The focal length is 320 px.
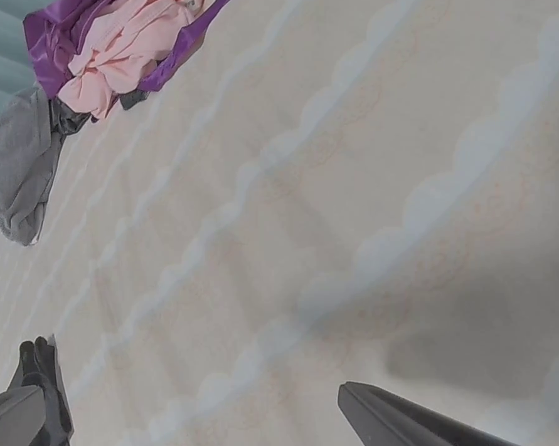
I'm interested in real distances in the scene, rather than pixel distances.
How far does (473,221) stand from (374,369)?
0.065m

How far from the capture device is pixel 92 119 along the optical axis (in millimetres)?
358

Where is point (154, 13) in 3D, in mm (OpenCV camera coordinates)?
(-100, -189, 245)

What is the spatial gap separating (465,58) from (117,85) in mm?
307

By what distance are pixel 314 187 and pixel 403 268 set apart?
0.056m

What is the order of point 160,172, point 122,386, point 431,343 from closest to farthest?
1. point 431,343
2. point 122,386
3. point 160,172

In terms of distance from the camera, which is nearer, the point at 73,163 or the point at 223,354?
the point at 223,354

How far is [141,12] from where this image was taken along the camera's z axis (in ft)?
0.813

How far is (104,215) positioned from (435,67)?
278mm

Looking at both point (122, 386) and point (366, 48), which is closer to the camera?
point (366, 48)

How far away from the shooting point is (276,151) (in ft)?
0.585

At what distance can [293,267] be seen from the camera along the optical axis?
0.503ft

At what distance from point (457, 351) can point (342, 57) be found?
146mm

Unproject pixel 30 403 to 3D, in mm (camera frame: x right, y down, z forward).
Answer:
(-65, 51, 64)

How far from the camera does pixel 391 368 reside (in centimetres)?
11.8

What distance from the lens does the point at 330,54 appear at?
6.81 inches

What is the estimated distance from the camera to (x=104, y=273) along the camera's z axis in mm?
249

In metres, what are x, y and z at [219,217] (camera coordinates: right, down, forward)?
(-0.034, -0.004, 0.189)

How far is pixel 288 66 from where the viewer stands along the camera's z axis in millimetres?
189

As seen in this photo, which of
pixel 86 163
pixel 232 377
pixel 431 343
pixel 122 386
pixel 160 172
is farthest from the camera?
pixel 86 163

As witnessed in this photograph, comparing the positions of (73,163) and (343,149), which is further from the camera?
(73,163)

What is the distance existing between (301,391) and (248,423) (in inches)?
1.32

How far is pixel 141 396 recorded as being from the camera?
184 millimetres
